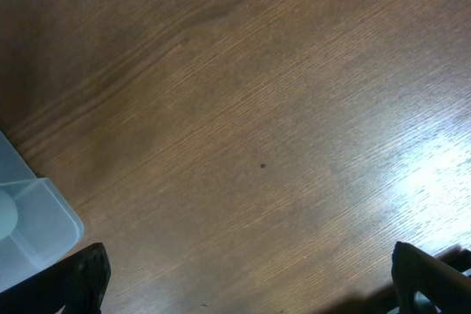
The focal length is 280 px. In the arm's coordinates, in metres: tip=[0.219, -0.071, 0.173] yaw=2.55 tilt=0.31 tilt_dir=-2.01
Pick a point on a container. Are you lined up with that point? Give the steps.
Container: pixel (34, 221)
Spot straight below the gripper: (254, 168)
Gap right in the picture: about -0.232 m
Gap up in the picture: about -0.060 m
Picture right, in the arm's axes = (cos(yaw), sin(yaw)) = (cos(2.55), sin(2.55)) = (-0.830, 0.558)
Picture up, in the arm's axes = (-sin(yaw), cos(yaw)) = (-0.558, -0.830)
Move = gap right * picture right + gap up * picture up = -0.232 * (-0.830, 0.558) + (-0.060) * (-0.558, -0.830) = (0.226, -0.080) m
Target = tip + move = (0.219, -0.071) + (0.226, -0.080) = (0.445, -0.151) m
Length of the move = sqrt(0.226^2 + (-0.080)^2) = 0.240 m
Lined up (within 0.02 m)? 0.240 >= 0.02, so no
